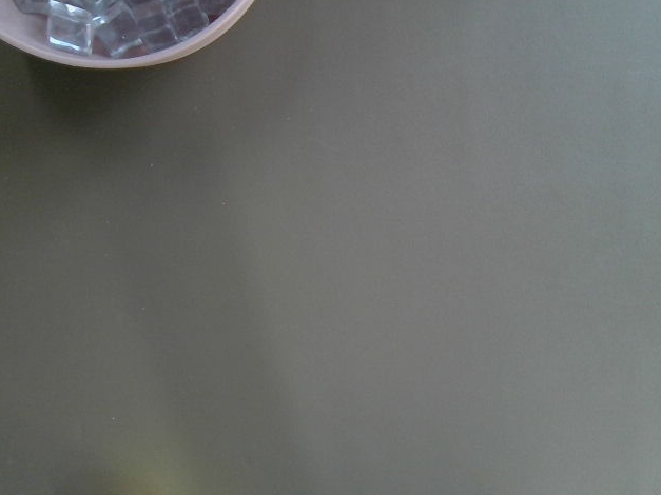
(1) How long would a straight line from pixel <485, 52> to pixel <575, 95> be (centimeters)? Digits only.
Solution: 7.2
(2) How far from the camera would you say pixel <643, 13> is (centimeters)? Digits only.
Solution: 33.7
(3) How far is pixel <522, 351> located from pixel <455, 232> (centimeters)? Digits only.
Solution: 11.1
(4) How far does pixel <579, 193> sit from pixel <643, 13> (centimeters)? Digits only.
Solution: 13.0
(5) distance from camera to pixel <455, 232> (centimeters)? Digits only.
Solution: 36.3
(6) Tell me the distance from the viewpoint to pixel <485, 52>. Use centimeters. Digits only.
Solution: 34.0
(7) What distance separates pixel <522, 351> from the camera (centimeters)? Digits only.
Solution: 38.2
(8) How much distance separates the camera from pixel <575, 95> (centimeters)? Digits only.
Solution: 34.6
